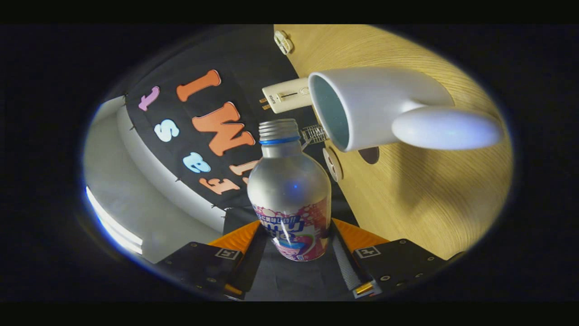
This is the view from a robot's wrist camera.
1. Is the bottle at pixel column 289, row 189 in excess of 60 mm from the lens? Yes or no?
yes
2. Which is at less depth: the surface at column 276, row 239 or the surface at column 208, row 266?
surface at column 208, row 266
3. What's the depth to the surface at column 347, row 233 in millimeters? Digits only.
105
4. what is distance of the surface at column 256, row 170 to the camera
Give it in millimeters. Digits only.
105
